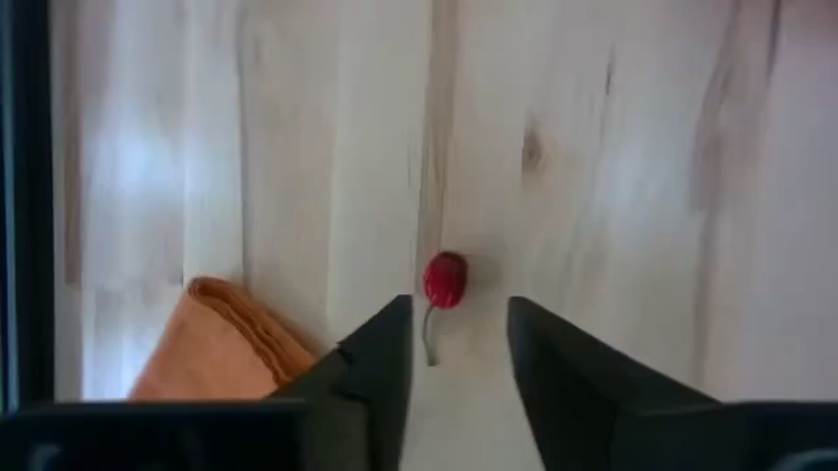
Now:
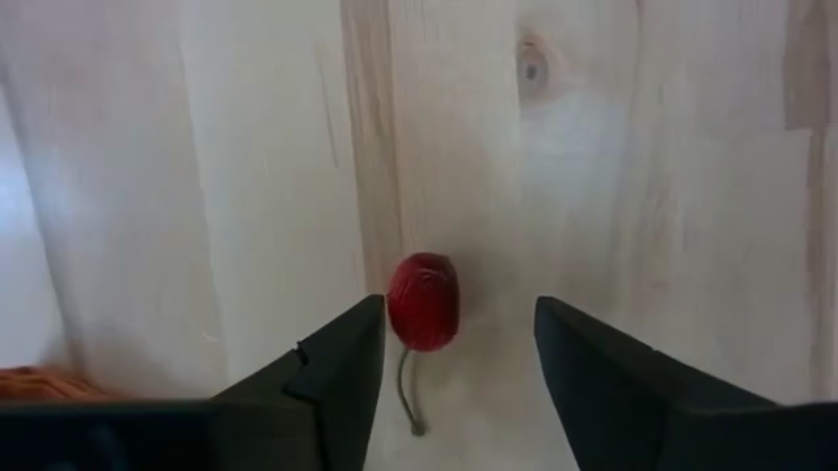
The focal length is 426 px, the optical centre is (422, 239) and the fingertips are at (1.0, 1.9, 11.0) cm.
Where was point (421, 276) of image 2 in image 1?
[445, 267]
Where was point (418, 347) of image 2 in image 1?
[439, 305]
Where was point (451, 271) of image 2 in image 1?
[464, 264]
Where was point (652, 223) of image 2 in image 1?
[595, 252]
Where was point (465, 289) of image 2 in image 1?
[472, 275]
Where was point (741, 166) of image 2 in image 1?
[658, 227]
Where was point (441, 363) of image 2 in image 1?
[453, 318]
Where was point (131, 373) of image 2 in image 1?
[274, 284]
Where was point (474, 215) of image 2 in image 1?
[485, 231]
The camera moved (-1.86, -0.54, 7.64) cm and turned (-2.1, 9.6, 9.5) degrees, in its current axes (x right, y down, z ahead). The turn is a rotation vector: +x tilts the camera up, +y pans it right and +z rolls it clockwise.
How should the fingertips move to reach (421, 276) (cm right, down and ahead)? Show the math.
In image 1: (445, 267)
Lens distortion: small
Corrected for the turn = (445, 267) rotated by (2.1, -9.6, -9.5) degrees = (377, 253)
Parallax in x = 377 − 421 = -44 px
Pixels from centre = 377 − 422 = -45 px
Depth = (focal length × move right − pixels from centre × move ahead) / parallax = (426 × (-1.86) − (-45) × 7.64) / (-44) = (-792.36 − (-343.8)) / (-44) = -448.56 / (-44) = 10.2 cm
Right of the camera = (x − centre x) × depth / focal length = (421 − 422) × 10.2 / 426 = 0.0 cm
Down from the camera = (y − centre y) × depth / focal length = (276 − 239) × 10.2 / 426 = 0.9 cm
Offset = (right, down, depth) − fingertips = (0.0, 0.9, 10.2) − (1.0, 1.9, 11.0) = (-1.0, -1.0, -0.8) cm
Would closing now pinch that exact spot? maybe
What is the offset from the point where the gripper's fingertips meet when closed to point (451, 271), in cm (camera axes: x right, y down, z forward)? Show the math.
In image 1: (464, 264)
Lens distortion: small
Corrected for the turn = (464, 264) rotated by (2.1, -9.6, -9.5) degrees = (395, 247)
Parallax in x = 395 − 451 = -56 px
Pixels from centre = 395 − 422 = -27 px
Depth = (focal length × move right − pixels from centre × move ahead) / parallax = (426 × (-1.86) − (-27) × 7.64) / (-56) = (-792.36 − (-206.28)) / (-56) = -586.08 / (-56) = 10.5 cm
Right of the camera = (x − centre x) × depth / focal length = (451 − 422) × 10.5 / 426 = 0.7 cm
Down from the camera = (y − centre y) × depth / focal length = (271 − 239) × 10.5 / 426 = 0.8 cm
Offset = (right, down, depth) − fingertips = (0.7, 0.8, 10.5) − (1.0, 1.9, 11.0) = (-0.3, -1.1, -0.5) cm
Would closing now pinch that exact spot? maybe
